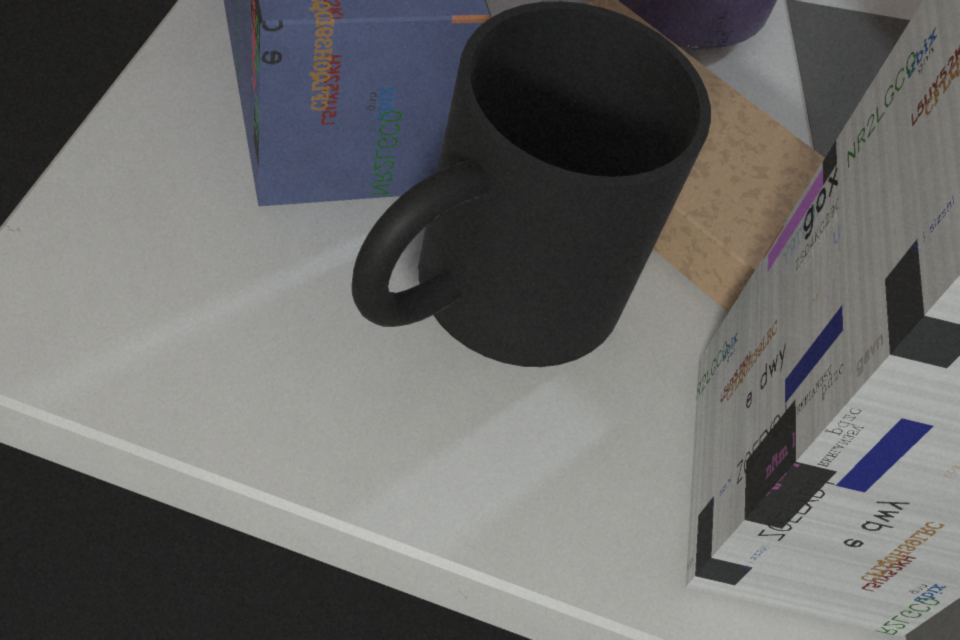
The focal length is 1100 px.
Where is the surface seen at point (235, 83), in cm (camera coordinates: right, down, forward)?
(-8.6, -8.3, 38.5)

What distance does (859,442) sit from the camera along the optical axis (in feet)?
0.762

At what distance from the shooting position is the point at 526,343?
327mm

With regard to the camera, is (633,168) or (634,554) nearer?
(634,554)

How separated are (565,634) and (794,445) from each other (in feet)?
0.322

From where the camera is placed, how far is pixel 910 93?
0.227 metres

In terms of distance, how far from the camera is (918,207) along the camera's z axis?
21.0 cm

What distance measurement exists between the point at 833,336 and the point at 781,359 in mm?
32

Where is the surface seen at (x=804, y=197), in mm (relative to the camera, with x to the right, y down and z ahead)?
(83, -31, 281)

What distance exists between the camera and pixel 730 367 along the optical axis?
0.311 meters

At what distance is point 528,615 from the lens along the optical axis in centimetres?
30.5

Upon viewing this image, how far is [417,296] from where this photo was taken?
1.030 feet

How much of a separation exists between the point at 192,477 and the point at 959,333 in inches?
7.86

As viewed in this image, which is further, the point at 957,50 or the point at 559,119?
the point at 559,119

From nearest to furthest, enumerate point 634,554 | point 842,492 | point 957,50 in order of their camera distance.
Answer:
point 957,50
point 842,492
point 634,554

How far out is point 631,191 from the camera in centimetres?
27.4

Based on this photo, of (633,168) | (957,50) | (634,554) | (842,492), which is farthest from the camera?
(633,168)

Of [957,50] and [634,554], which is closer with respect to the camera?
[957,50]

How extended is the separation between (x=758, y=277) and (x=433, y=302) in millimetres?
92

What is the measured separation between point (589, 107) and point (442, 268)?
6.7 centimetres

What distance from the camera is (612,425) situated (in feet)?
1.087

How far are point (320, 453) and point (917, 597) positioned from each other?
0.164m

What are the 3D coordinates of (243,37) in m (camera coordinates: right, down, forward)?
(-0.074, -0.089, 0.344)
